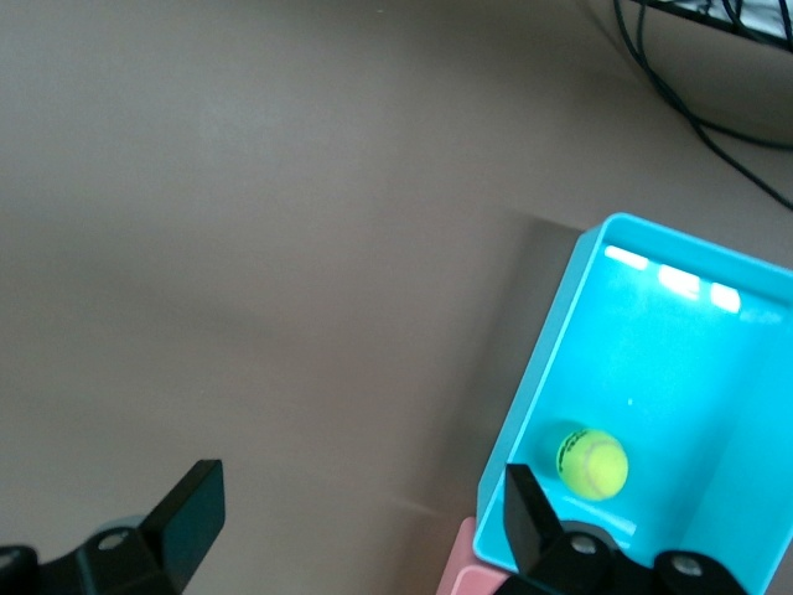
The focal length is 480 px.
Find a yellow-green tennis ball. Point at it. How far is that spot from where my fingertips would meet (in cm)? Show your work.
Where the fingertips would meet: pixel (367, 474), depth ≈ 16.4 cm
Yellow-green tennis ball: pixel (590, 459), depth ≈ 44.6 cm
Ahead = object depth − fingertip depth = 44.6 − 16.4 = 28.2 cm
Right of the fingertips ≈ 18.9 cm
Down from the fingertips ≈ 9.0 cm
Distance = √(ahead² + right² + down²) = √(28.2² + 18.9² + 9.0²) = 35.1 cm
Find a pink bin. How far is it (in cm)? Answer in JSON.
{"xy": [466, 575], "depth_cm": 45.6}
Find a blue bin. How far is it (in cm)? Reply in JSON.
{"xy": [664, 346], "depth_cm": 49.4}
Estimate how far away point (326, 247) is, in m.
0.512
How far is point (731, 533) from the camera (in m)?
0.453
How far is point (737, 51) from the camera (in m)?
0.459
